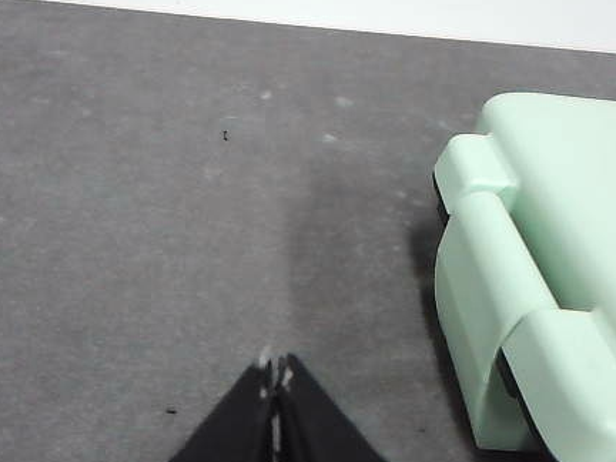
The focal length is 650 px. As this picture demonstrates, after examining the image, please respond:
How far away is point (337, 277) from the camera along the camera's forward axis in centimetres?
33.8

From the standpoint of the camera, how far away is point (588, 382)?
185 millimetres

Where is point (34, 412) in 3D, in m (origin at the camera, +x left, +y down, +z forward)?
(0.105, 0.070, 0.246)

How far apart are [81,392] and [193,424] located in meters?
0.047

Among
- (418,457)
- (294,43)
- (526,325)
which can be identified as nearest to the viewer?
(526,325)

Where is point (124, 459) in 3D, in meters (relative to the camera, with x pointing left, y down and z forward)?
(0.067, 0.083, 0.234)

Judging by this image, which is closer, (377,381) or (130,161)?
(377,381)

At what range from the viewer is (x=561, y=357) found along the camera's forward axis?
0.194 meters

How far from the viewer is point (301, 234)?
0.366 m

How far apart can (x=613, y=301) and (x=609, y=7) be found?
602 millimetres

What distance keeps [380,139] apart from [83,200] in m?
0.219

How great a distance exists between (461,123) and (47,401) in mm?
381

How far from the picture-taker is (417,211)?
15.73 inches

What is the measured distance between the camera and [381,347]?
299mm

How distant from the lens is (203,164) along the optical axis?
16.44 inches

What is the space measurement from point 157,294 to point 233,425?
0.226m

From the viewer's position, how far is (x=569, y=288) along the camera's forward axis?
0.740 feet

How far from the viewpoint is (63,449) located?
234mm

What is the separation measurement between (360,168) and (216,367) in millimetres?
203

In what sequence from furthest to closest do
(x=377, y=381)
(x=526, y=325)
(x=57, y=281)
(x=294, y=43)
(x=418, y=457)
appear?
(x=294, y=43) > (x=57, y=281) > (x=377, y=381) > (x=418, y=457) > (x=526, y=325)

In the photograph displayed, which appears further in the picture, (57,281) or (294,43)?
(294,43)

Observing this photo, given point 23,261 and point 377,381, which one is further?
point 23,261

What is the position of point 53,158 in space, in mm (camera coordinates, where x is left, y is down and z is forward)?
(160, -45, 401)
